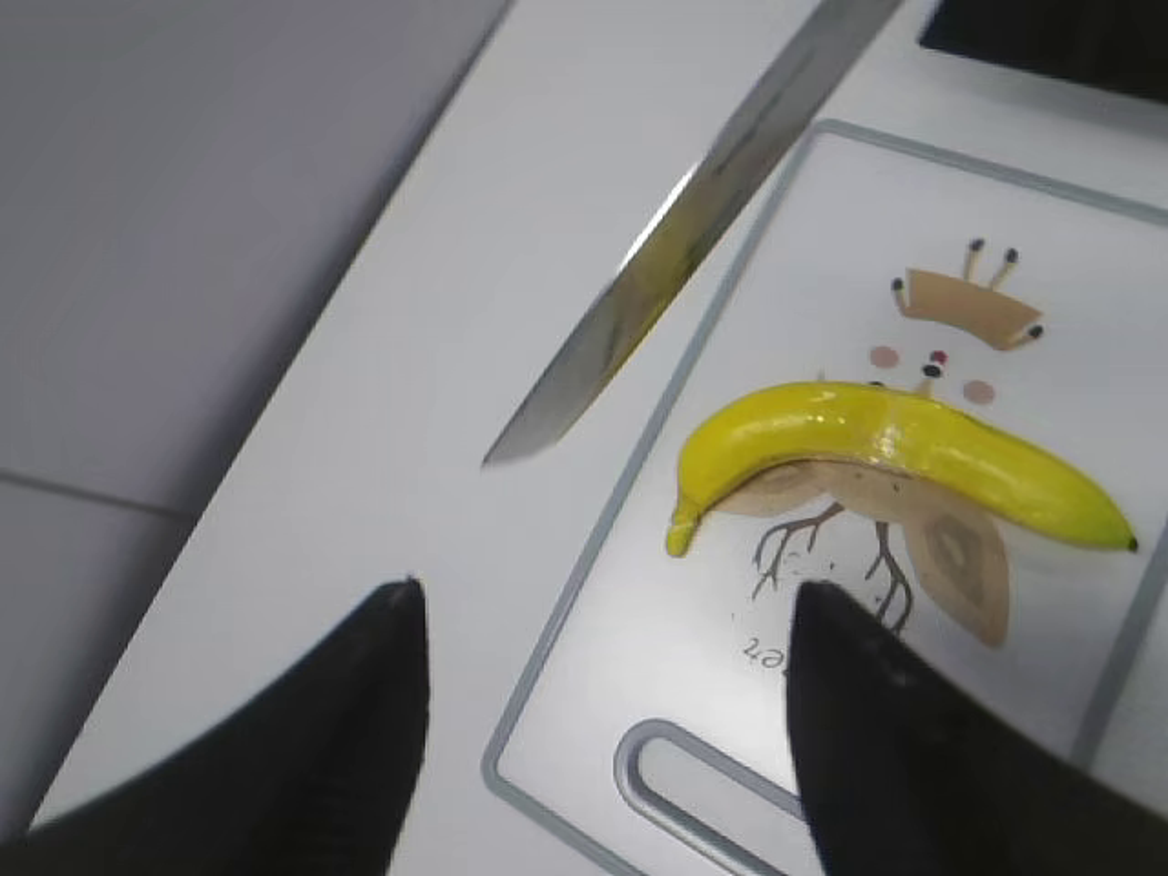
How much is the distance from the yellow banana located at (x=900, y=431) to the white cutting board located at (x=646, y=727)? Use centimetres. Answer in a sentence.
From the yellow banana located at (x=900, y=431) to the white cutting board located at (x=646, y=727) it is 17.2 cm.
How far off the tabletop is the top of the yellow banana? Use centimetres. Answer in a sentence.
The top of the yellow banana is 3.3 cm above the tabletop.
